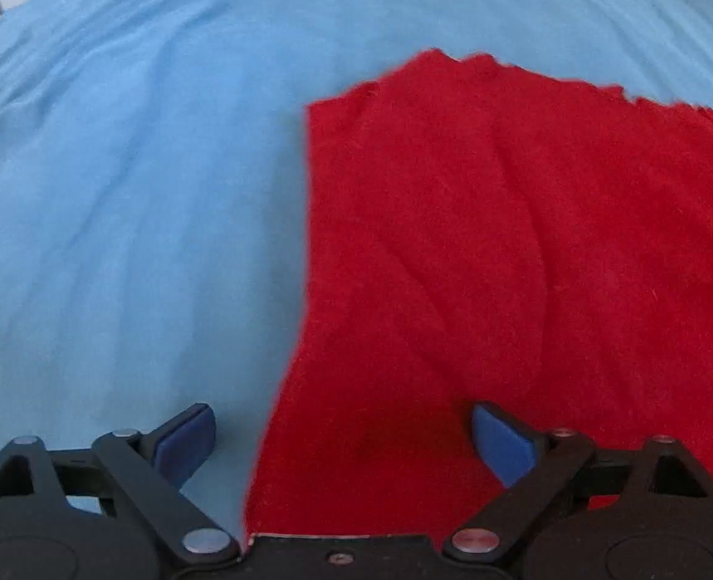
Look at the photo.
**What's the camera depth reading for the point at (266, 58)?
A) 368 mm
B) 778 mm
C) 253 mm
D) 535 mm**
C

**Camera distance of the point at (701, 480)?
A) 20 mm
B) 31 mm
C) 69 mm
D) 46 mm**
C

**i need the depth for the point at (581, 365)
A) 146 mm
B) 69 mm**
A

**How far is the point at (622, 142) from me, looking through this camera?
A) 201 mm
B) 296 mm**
A

